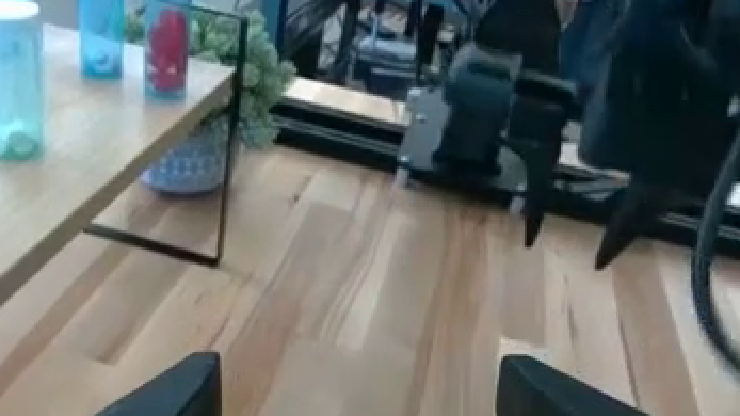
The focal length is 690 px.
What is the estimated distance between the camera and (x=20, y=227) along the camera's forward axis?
0.246m

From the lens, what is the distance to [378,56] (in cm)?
283.9

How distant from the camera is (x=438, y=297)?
511 mm

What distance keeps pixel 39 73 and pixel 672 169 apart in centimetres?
29.5

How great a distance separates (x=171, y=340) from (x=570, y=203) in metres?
0.400

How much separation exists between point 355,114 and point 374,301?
0.282 metres

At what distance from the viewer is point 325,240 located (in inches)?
21.61

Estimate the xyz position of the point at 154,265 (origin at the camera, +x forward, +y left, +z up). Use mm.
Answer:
(476, 152, -41)

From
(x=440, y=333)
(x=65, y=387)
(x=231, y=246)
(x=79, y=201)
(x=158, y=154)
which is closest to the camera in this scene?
(x=79, y=201)

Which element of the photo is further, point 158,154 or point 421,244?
point 421,244

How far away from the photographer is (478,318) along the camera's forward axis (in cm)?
49.7

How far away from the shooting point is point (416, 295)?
0.506 m

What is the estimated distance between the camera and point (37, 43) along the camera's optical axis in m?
0.278

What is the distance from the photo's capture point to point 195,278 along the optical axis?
18.61 inches

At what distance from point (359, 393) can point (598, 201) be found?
34.4 centimetres

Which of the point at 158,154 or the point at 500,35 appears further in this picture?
the point at 500,35

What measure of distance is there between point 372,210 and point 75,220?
0.361m

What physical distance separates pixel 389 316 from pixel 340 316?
0.035 metres

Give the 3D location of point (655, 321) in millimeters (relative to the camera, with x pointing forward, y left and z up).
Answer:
(539, -216, -87)

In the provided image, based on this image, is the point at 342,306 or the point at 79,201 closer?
the point at 79,201

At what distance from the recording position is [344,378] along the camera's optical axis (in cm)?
41.8

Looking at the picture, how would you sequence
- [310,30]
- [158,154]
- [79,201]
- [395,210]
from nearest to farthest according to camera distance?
[79,201]
[158,154]
[395,210]
[310,30]

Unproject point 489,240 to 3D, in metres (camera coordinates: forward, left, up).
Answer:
(0.598, -0.100, -0.028)
